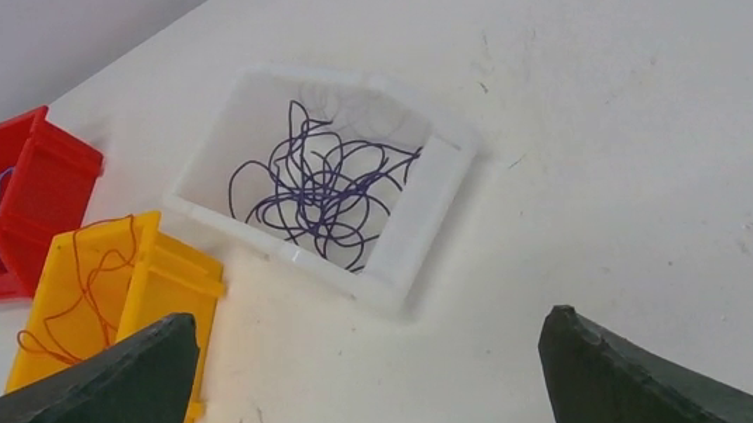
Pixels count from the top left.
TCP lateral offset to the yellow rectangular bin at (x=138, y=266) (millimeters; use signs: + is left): 148
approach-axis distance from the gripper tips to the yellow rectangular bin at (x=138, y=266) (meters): 0.161
